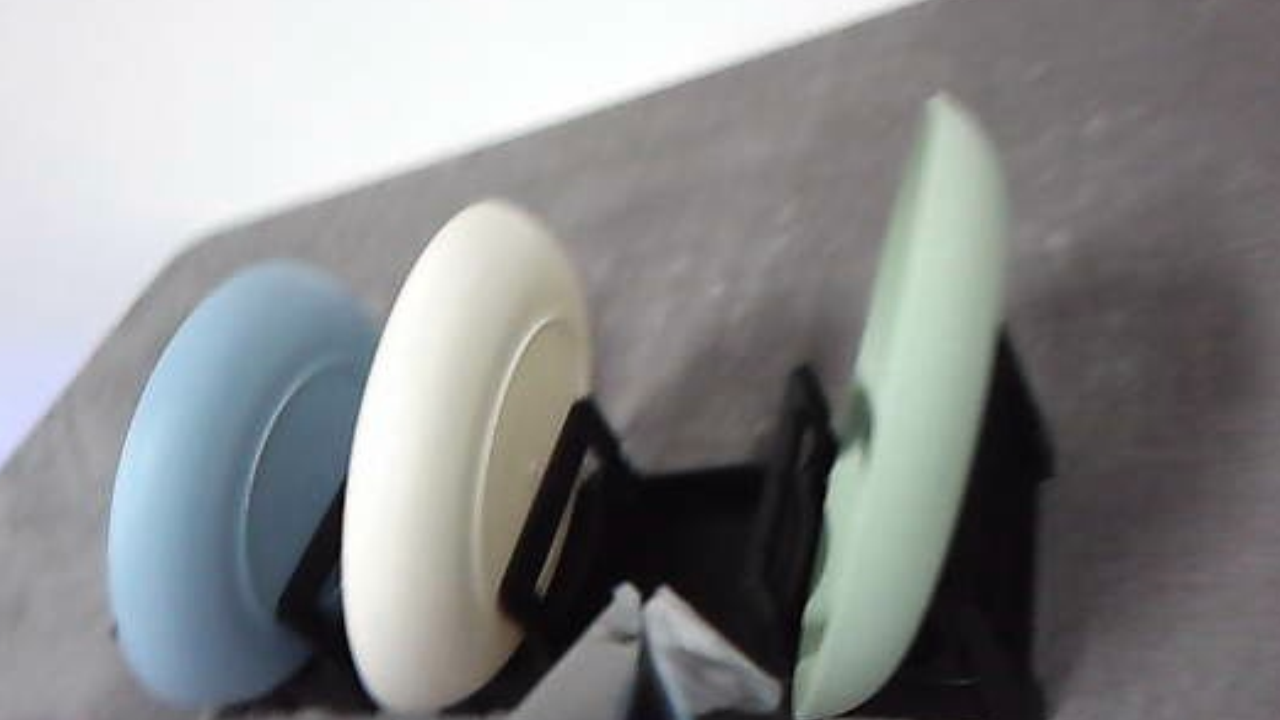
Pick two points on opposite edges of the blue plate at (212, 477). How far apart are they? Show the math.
Actual size ≈ 18.8 cm
Edge pixels: (181, 705), (279, 261)
Apparent size = √((279 - 181)² + (705 - 261)²) = 455 px
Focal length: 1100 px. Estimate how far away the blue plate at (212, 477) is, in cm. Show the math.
Distance = focal length × actual size / apparent size = 1100 × 18.8 / 455 = 45.5 cm
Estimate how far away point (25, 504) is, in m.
0.848
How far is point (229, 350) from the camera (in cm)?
43.8
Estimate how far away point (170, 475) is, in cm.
40.9
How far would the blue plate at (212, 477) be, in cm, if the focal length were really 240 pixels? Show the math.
Distance = focal length × actual size / apparent size = 240 × 18.8 / 455 = 9.9 cm
